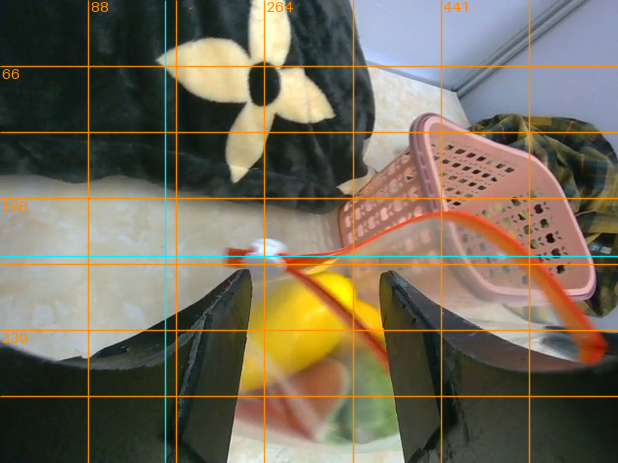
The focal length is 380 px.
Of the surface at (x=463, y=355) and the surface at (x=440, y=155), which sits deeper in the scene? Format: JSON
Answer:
{"value": "surface at (x=440, y=155)"}
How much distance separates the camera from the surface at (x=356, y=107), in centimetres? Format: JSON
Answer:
{"value_cm": 38.3}
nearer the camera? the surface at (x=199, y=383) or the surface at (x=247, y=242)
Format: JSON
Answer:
{"value": "surface at (x=199, y=383)"}
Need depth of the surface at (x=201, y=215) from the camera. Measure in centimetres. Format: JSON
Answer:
{"value_cm": 39.5}
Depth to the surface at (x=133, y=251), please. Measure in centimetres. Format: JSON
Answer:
{"value_cm": 34.3}
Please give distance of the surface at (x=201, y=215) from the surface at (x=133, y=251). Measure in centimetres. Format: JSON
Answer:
{"value_cm": 7.8}
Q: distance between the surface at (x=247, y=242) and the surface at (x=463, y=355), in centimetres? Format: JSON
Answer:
{"value_cm": 36.0}
